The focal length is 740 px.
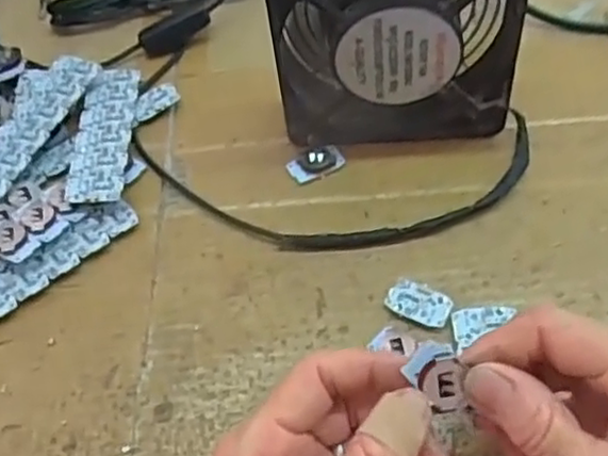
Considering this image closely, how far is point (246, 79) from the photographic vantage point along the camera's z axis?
0.446 m

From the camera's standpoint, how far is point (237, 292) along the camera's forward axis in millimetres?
363

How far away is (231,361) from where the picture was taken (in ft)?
1.126

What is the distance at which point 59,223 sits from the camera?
385 millimetres

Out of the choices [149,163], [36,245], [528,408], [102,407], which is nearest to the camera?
[528,408]

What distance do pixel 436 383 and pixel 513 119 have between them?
0.633ft

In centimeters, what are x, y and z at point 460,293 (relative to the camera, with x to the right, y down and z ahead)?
(7.5, 3.1, 35.4)

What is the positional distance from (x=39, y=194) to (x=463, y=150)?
0.230 meters

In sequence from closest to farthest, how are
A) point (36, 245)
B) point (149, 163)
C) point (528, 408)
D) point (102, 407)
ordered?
point (528, 408), point (102, 407), point (36, 245), point (149, 163)

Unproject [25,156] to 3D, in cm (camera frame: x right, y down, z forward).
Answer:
(-15.2, -3.9, 40.7)

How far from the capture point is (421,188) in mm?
390

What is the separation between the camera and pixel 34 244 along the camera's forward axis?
37.6 centimetres

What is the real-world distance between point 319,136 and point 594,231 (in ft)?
0.496

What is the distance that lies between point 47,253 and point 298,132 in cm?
14.5

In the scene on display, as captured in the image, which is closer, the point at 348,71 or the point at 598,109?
the point at 348,71

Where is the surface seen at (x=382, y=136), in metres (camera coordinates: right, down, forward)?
(0.044, -0.050, 0.409)

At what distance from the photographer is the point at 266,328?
0.352 meters

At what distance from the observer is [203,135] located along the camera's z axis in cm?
42.8

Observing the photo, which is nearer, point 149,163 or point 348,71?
point 348,71

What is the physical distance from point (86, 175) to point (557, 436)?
268 mm

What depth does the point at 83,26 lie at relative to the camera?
49.3 centimetres

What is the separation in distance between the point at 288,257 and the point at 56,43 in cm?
22.7

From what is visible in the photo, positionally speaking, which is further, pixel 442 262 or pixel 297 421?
pixel 442 262
